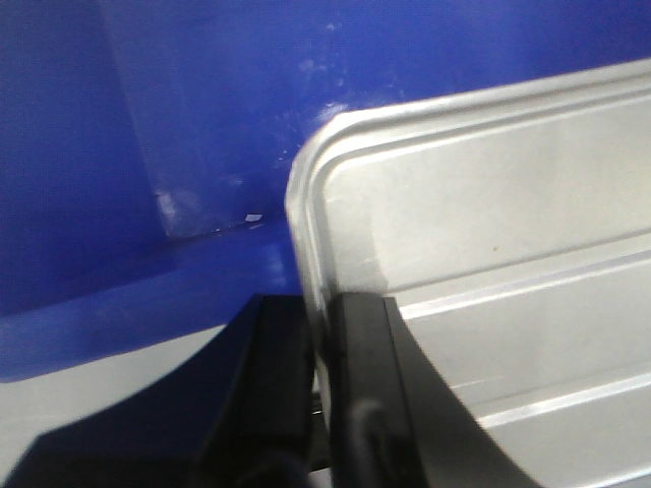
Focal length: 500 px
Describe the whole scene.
This is a close-up of a pale, metallic-looking object with a raised rim and a rounded corner, filling much of the right side. Beside it is a glossy, scuffed surface in a deep colour, with a light strip below it. Dark, blurry gripper fingers reach in from the bottom edge.

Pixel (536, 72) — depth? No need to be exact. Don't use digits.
three hundred three millimetres

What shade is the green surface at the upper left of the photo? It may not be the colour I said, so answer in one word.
Blue

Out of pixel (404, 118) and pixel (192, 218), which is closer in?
pixel (404, 118)

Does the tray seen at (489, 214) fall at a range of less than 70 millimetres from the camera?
no

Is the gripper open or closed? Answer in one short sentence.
The gripper looks closed or nearly closed, with its fingers close together at the rim of the pale object.

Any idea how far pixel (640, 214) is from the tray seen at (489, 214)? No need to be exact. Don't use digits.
forty-three millimetres

